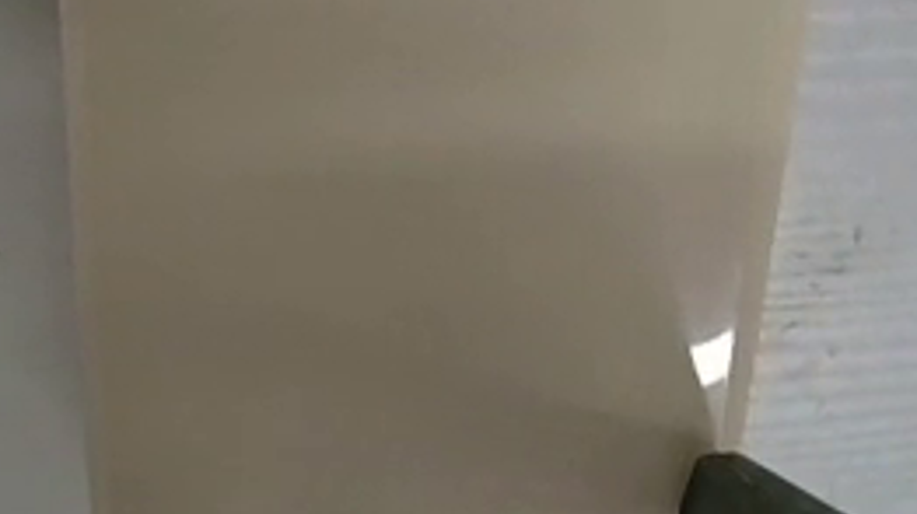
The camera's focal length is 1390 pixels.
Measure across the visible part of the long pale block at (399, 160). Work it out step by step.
Actual span ≈ 7.0 cm
Edges: (75, 160), (782, 160)
Apparent span = 782 - 75 = 707 px
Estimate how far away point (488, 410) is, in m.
0.147
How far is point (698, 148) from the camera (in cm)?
13.7
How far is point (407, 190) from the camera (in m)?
0.138
